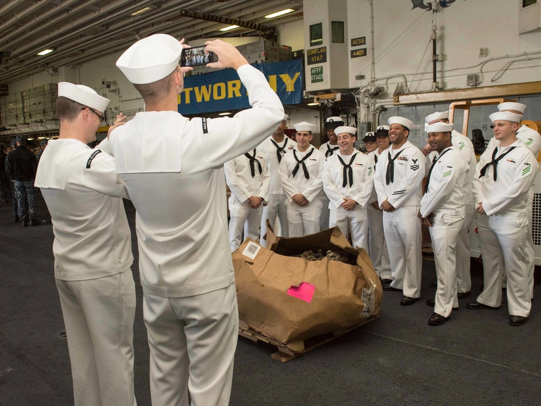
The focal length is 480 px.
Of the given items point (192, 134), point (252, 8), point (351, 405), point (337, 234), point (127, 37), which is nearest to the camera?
point (192, 134)

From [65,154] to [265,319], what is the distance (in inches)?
77.8

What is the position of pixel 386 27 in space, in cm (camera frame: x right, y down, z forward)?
(239, -360, 976)

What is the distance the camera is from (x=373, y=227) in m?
5.87

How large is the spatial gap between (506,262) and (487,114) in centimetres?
441

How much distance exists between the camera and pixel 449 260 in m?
4.25

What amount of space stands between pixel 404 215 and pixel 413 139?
456 cm

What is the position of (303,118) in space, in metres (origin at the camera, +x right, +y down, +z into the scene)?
(0.90, -2.28, 12.86)

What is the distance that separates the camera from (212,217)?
176 cm

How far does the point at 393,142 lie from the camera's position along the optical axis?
4996 millimetres

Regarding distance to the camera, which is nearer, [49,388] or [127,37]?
[49,388]

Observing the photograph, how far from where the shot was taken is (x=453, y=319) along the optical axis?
14.0 feet

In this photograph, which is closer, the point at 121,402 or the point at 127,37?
the point at 121,402

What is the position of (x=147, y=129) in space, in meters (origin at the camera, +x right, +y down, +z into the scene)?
(-0.43, -0.26, 1.70)

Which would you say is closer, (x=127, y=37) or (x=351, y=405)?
(x=351, y=405)

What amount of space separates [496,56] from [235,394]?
25.4ft

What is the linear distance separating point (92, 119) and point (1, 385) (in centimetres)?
209

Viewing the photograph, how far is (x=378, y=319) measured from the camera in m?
4.29

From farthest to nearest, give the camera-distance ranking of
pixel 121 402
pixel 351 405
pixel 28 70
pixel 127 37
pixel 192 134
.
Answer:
pixel 28 70, pixel 127 37, pixel 351 405, pixel 121 402, pixel 192 134

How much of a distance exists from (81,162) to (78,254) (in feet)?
1.46

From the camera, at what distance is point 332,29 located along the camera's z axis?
33.3 feet

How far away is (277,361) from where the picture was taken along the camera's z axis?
353 cm

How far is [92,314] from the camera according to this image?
2281 millimetres
